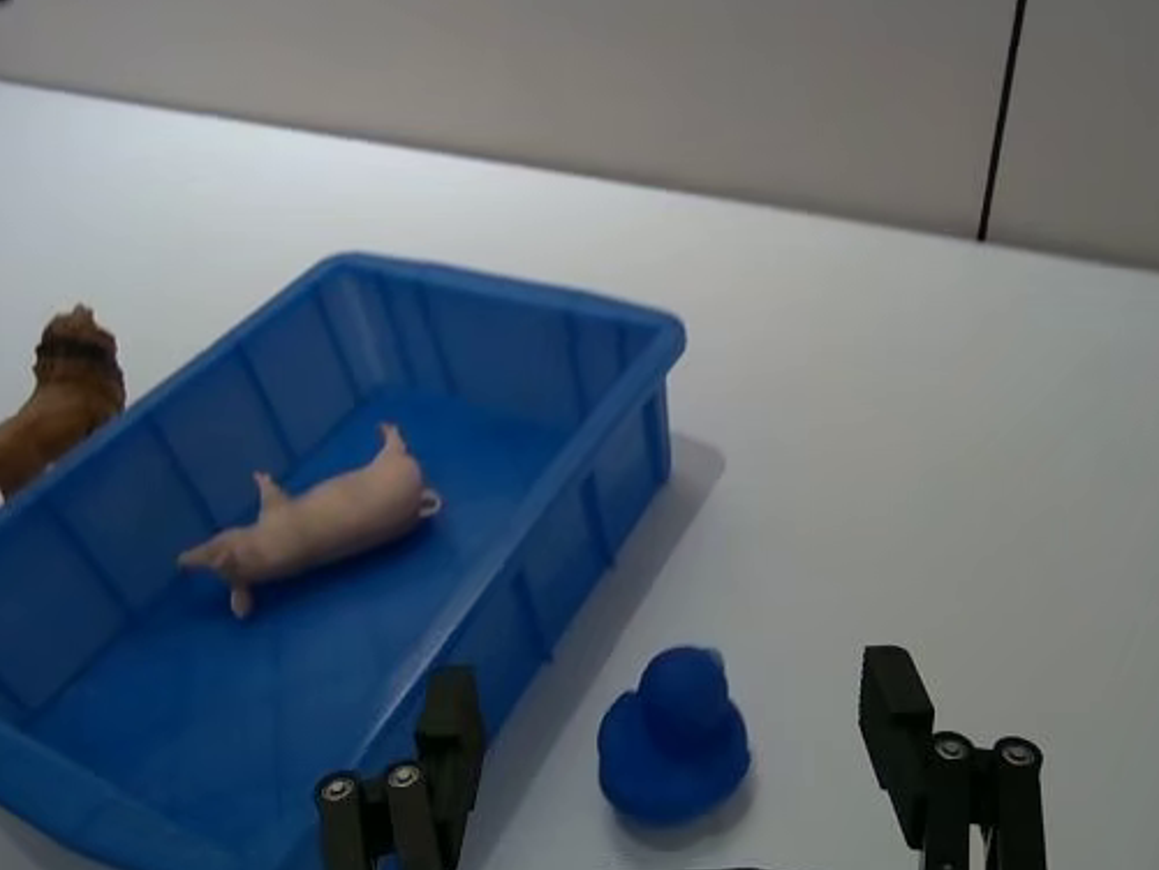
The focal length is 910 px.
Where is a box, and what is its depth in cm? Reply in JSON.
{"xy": [510, 297], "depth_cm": 36.7}
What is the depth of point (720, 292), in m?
0.49
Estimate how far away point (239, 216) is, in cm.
60.2
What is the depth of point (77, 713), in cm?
31.5
